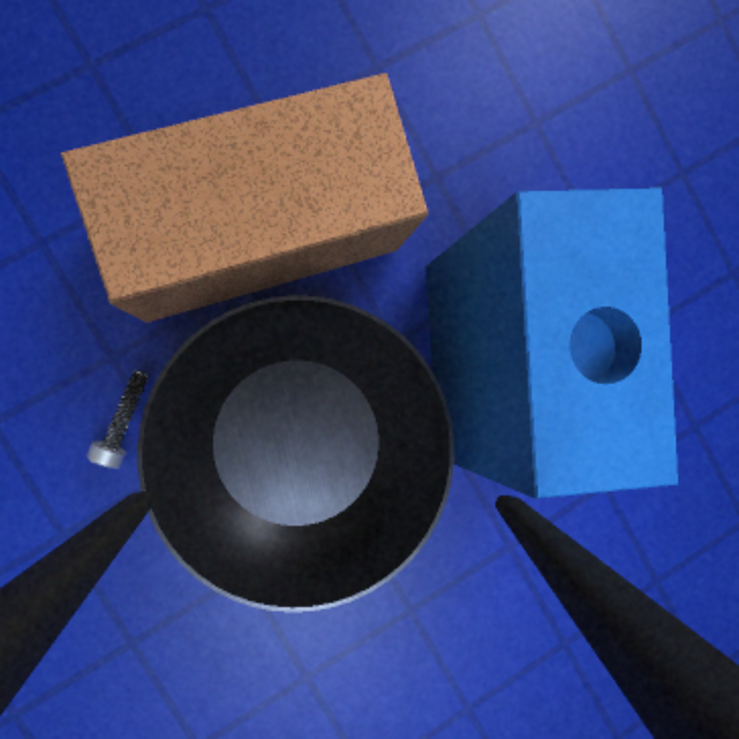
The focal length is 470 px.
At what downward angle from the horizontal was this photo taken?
79°

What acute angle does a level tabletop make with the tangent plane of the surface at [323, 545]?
49°

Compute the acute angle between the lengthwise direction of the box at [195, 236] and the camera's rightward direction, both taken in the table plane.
17°

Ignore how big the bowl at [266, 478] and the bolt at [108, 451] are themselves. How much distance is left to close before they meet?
15 mm

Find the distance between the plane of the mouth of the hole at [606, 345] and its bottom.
9 mm

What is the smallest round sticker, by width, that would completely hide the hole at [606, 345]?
18 mm

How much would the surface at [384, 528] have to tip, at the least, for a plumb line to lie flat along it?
33°

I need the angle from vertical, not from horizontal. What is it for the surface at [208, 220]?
90°

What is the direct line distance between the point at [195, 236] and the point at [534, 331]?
92 mm

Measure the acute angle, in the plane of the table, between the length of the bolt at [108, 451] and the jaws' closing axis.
68°

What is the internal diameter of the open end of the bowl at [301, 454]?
92 mm

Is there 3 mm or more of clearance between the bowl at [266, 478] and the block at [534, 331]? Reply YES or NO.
YES

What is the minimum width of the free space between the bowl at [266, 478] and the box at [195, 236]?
9 mm

